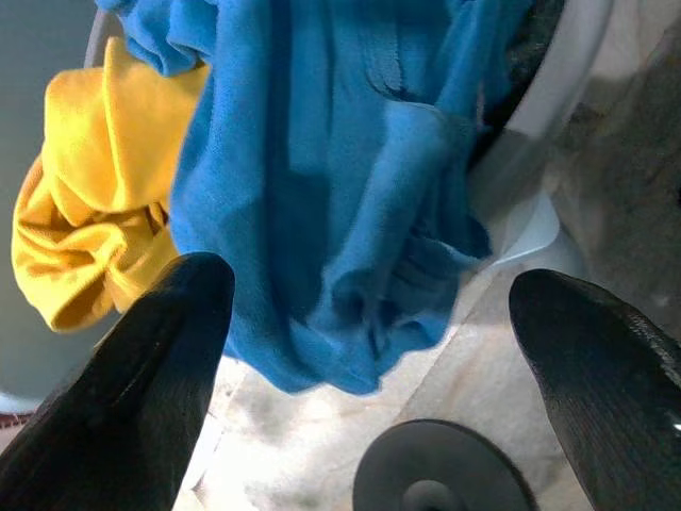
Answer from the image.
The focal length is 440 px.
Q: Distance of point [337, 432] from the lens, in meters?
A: around 0.81 meters
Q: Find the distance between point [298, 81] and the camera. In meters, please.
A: around 0.15 meters
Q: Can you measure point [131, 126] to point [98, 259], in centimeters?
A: around 7 centimeters
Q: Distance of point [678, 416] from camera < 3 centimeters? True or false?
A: false
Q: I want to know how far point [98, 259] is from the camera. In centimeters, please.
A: around 23 centimeters
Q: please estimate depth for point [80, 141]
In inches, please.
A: around 8 inches
